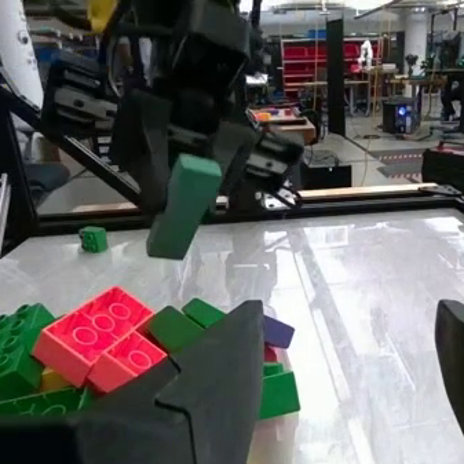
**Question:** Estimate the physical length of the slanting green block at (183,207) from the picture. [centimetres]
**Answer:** Approx. 6.7 centimeters

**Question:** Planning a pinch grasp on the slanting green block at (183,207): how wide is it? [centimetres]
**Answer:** Approx. 2.4 centimeters

